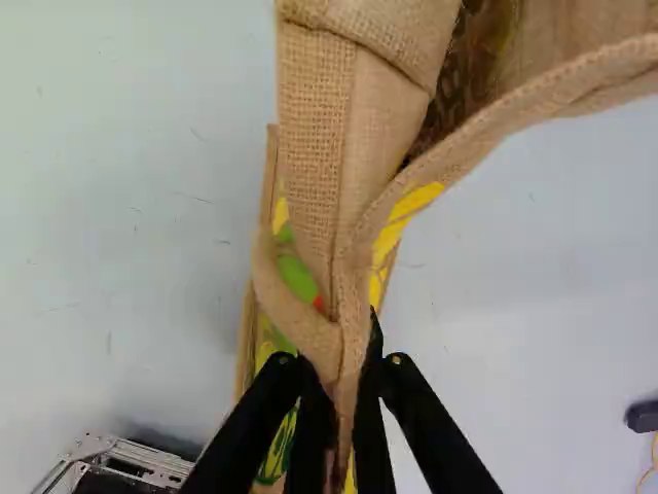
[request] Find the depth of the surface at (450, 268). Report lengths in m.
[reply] Close to 0.47 metres.
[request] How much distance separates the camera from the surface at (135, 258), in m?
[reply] 0.42 metres or so.
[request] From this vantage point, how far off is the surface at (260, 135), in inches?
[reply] Roughly 15 inches from the viewpoint.
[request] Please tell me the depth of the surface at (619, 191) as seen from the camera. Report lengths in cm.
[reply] Close to 46 centimetres.
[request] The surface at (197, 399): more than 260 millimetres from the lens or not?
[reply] yes
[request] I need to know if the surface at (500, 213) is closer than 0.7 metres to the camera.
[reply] yes
